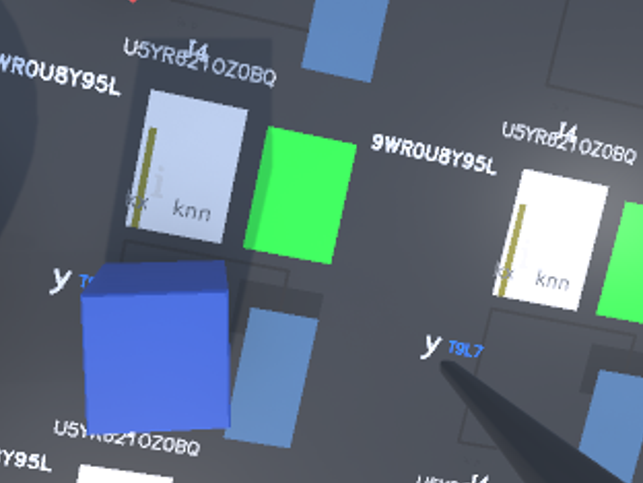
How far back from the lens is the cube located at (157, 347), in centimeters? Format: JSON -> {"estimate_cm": 19.9}
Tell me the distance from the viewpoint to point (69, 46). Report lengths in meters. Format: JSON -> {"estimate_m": 0.220}
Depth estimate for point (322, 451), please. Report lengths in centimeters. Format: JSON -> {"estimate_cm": 26.7}
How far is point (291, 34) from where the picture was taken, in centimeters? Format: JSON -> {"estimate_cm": 23.4}
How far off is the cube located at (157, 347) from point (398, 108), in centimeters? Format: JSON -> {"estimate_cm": 12.9}
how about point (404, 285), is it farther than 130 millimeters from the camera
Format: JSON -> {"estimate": true}
